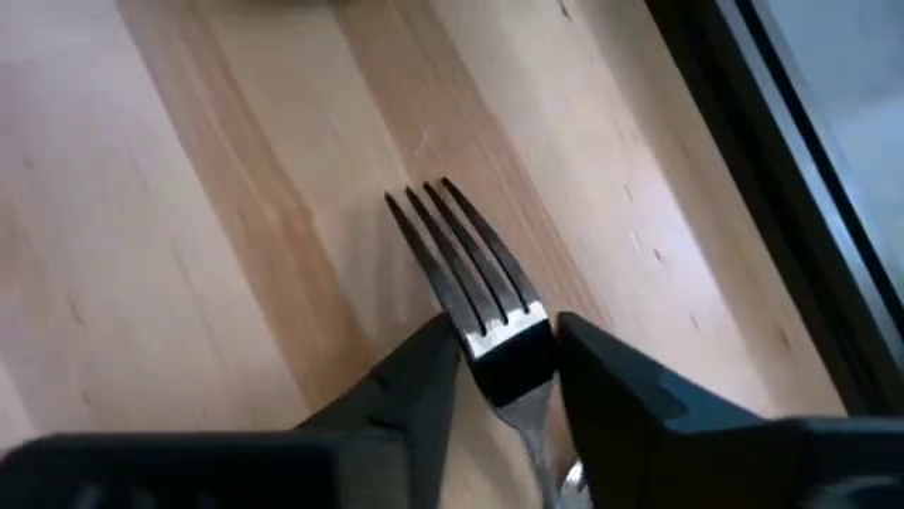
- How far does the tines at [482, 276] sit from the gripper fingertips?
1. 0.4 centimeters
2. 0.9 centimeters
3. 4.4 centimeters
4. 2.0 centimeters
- 4
